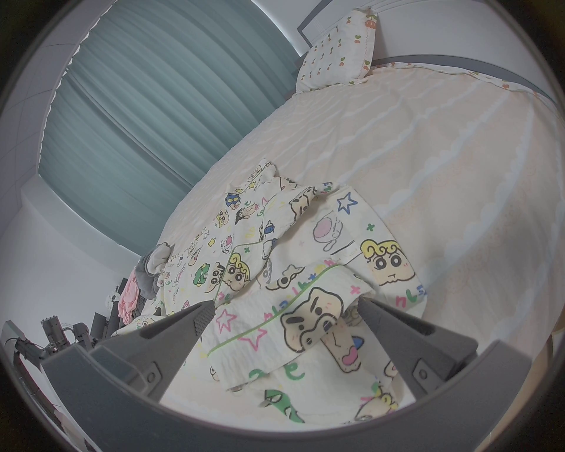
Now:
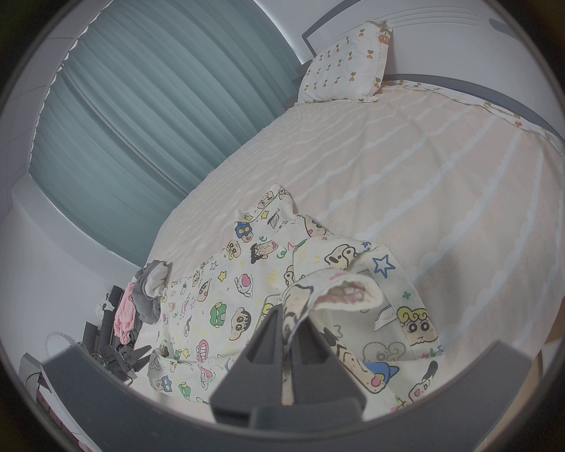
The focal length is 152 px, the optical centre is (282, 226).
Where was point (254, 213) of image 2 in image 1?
[245, 186]
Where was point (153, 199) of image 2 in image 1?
[161, 192]
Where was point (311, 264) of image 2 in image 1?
[276, 209]
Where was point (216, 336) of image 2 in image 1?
[197, 293]
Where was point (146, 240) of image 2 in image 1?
[154, 233]
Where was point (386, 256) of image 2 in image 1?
[348, 193]
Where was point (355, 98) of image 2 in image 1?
[345, 81]
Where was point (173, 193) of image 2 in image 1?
[179, 186]
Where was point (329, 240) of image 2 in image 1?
[296, 189]
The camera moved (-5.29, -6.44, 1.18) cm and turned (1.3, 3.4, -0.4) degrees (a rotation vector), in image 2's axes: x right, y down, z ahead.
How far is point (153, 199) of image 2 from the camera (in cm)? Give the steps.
Match in image 1: (161, 192)
Lens distortion: too large to triangulate
Depth ≈ 134.7 cm
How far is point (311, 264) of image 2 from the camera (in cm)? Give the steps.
Match in image 1: (276, 209)
Lens distortion: small
With the camera's turn undone = (276, 209) rotated by (-1.3, -3.4, 0.4) degrees = (267, 212)
Shift in y = 212 - 264 = -52 px
Pixels from centre = 212 - 226 = -14 px
Depth = (focal length * move down - pixels from centre * move ahead) / shift = (152 * (-6.44) - (-14) * 1.18) / (-52) = (-978.88 - (-16.52)) / (-52) = -962.36 / (-52) = 18.5 cm
